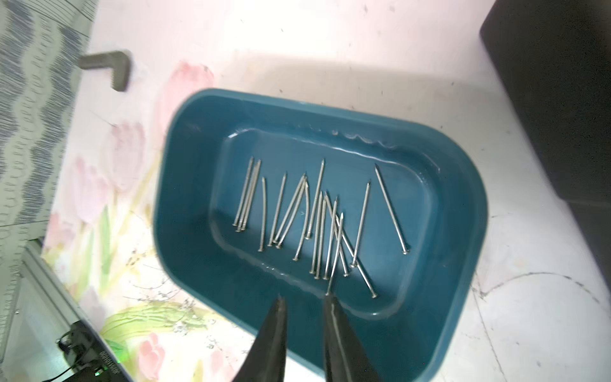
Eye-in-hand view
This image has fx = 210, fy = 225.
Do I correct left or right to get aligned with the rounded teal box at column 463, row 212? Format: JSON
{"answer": "right"}

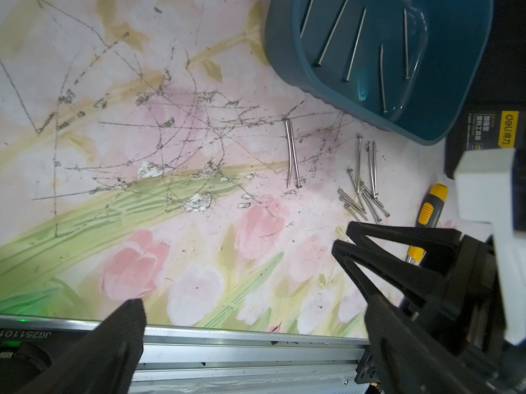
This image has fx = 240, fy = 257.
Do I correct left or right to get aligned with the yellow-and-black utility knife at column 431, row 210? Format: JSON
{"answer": "right"}

